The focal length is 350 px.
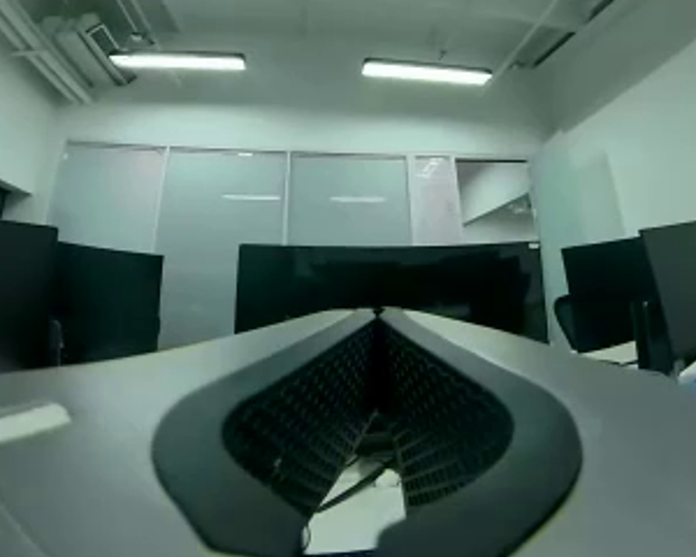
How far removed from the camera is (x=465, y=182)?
330.9 centimetres

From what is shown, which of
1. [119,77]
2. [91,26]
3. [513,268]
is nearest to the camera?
[513,268]

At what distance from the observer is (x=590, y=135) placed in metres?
2.709

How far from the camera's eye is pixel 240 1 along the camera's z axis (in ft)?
8.162

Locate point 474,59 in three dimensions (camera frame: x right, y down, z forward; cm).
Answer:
(144.7, -240.6, 324.7)

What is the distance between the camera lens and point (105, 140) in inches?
116.63

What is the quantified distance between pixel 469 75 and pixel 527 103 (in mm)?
1443

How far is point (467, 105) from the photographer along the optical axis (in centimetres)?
328.7

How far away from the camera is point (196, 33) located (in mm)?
2977

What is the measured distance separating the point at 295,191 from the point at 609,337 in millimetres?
2696

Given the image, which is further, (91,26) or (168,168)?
(168,168)

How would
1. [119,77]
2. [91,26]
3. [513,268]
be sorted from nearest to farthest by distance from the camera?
[513,268], [91,26], [119,77]

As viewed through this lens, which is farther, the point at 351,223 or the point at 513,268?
the point at 351,223

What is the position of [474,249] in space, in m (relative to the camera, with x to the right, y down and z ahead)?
(0.253, -0.049, 0.689)

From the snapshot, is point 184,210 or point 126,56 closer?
point 126,56

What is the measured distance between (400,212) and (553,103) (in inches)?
86.74

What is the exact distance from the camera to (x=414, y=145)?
323.5 cm

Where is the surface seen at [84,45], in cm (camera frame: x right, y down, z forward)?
(-246.3, -182.0, 228.9)

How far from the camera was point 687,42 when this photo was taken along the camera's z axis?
57.01 inches

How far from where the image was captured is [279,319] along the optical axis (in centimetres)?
65.3

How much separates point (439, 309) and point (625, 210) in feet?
9.506

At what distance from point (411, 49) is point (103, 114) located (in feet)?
11.141

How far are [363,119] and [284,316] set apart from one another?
3008 millimetres
